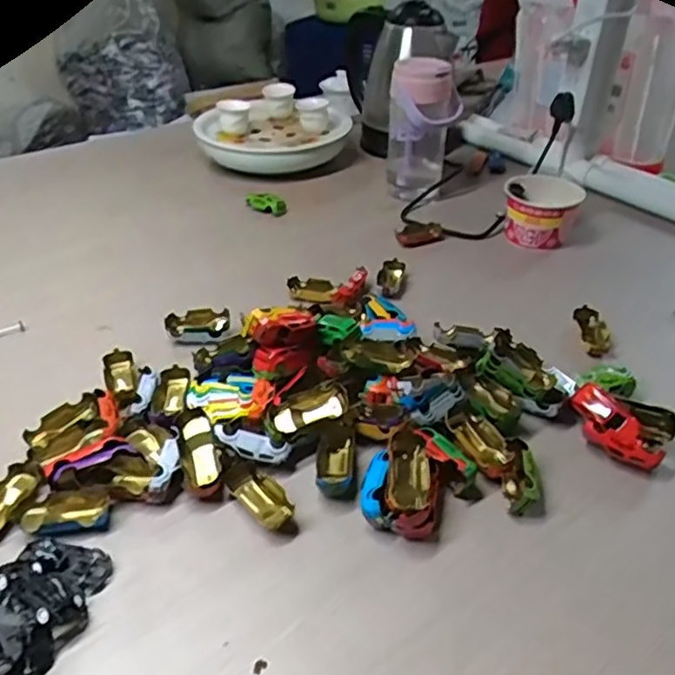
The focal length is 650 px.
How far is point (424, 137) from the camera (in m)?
0.857
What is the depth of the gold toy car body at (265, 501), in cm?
49.2
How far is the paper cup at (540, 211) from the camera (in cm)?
80.5
